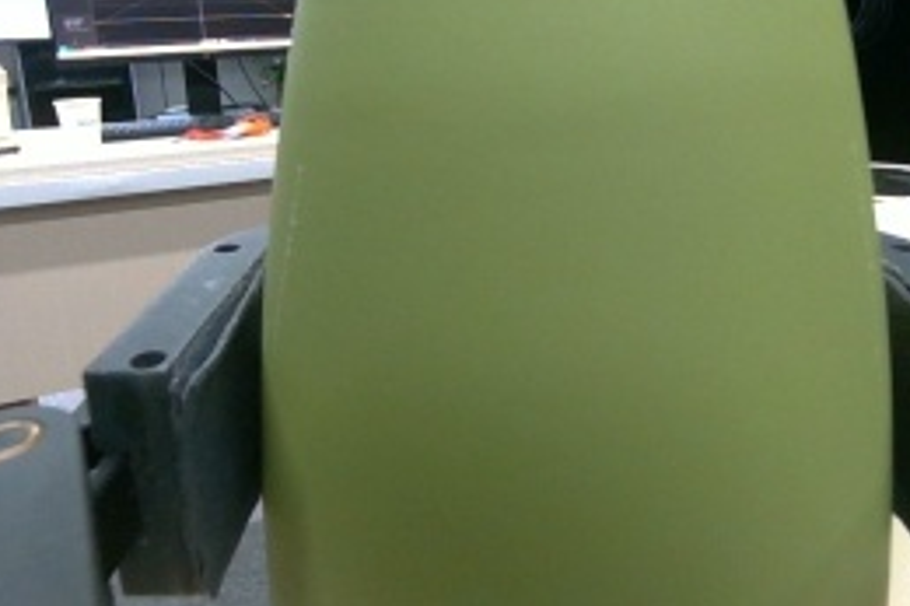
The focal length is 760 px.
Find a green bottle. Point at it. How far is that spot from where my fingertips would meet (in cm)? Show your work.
Where the fingertips would meet: pixel (557, 264), depth ≈ 11.4 cm
Green bottle: pixel (579, 366), depth ≈ 6.3 cm
Ahead = object depth - fingertip depth = 6.3 - 11.4 = -5.1 cm
Right of the fingertips ≈ -0.2 cm
Down from the fingertips ≈ 0.5 cm
Straight-line distance = √(ahead² + right² + down²) = √((-5.1)² + (-0.2)² + 0.5²) = 5.1 cm
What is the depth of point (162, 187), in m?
1.317
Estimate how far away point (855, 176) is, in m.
0.067
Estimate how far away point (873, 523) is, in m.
0.068
